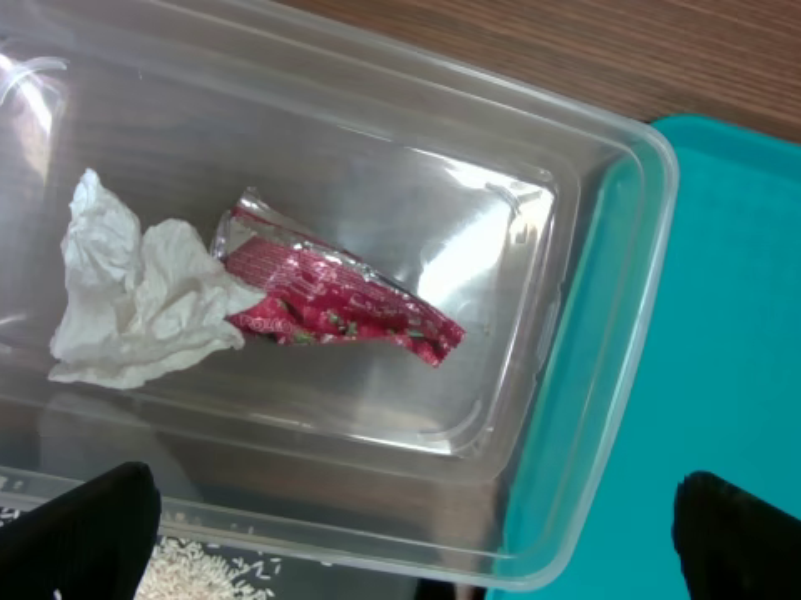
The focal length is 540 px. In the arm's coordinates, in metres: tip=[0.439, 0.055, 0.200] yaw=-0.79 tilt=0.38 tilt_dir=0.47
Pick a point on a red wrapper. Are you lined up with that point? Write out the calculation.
Red wrapper: pixel (334, 302)
Where the gripper would land: (372, 338)
Error right in the image ~ -0.018 m
Error up in the image ~ 0.018 m
Image right, in the arm's axes = (cos(yaw), sin(yaw)) = (cos(-0.79), sin(-0.79)) = (0.704, -0.710)
Image up, in the arm's axes = (-sin(yaw), cos(yaw)) = (0.710, 0.704)
Move = error right * image right + error up * image up = -0.018 * (0.704, -0.710) + 0.018 * (0.710, 0.704) = (0.000, 0.025) m
New position = tip + move = (0.439, 0.055) + (0.000, 0.025) = (0.439, 0.080) m
Length of the move = sqrt(0.000**2 + 0.025**2) = 0.025 m
Lined up (within 0.02 m)? 0.025 >= 0.02, so no
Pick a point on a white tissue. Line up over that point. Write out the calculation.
White tissue: pixel (156, 294)
Where the gripper would land: (372, 338)
Error right in the image ~ -0.096 m
Error up in the image ~ 0.022 m
Image right, in the arm's axes = (cos(yaw), sin(yaw)) = (cos(-0.79), sin(-0.79)) = (0.704, -0.710)
Image up, in the arm's axes = (-sin(yaw), cos(yaw)) = (0.710, 0.704)
Move = error right * image right + error up * image up = -0.096 * (0.704, -0.710) + 0.022 * (0.710, 0.704) = (-0.052, 0.084) m
New position = tip + move = (0.439, 0.055) + (-0.052, 0.084) = (0.387, 0.139) m
Length of the move = sqrt((-0.052)**2 + 0.084**2) = 0.099 m
Already lined up (within 0.02 m)? 0.099 >= 0.02, so no
